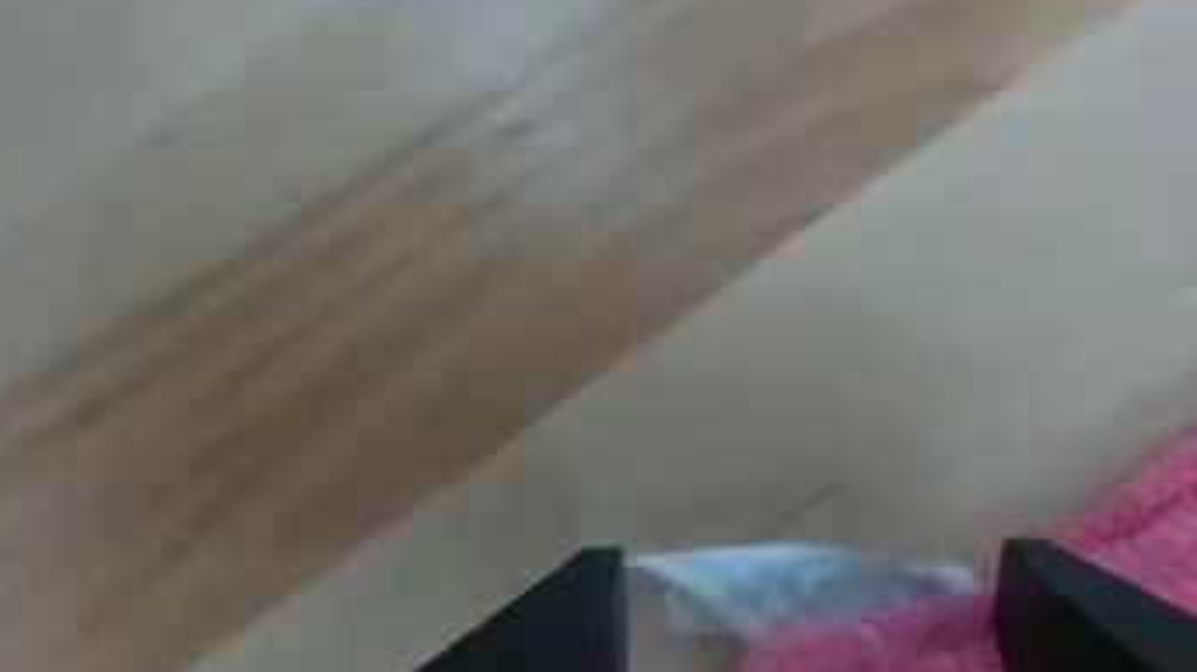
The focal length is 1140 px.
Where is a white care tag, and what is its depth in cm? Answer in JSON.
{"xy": [757, 589], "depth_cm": 11.3}
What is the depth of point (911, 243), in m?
0.113
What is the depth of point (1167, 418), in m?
0.117
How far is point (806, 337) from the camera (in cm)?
11.3
